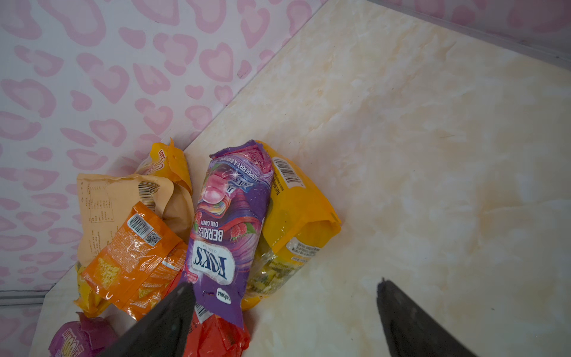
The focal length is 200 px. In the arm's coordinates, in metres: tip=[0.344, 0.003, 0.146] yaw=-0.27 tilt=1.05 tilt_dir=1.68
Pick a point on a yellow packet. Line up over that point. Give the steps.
Yellow packet: at (296, 210)
Going straight down, the gripper lands at: (355, 290)
Error right in the picture ≈ -0.024 m
Error up in the picture ≈ 0.061 m
Picture right, in the arm's axes = (cos(yaw), sin(yaw)) = (cos(-0.27), sin(-0.27)) = (0.964, -0.267)
Picture up, in the arm's axes = (-sin(yaw), cos(yaw)) = (0.267, 0.964)
Move = error right * picture right + error up * picture up = -0.024 * (0.964, -0.267) + 0.061 * (0.267, 0.964) = (-0.007, 0.065) m
New position = tip + move = (0.344, 0.003) + (-0.007, 0.065) = (0.337, 0.068) m
Distance to move = sqrt((-0.007)^2 + 0.065^2) = 0.065 m
Lined up before moving (within 0.02 m)? 0.065 >= 0.02, so no
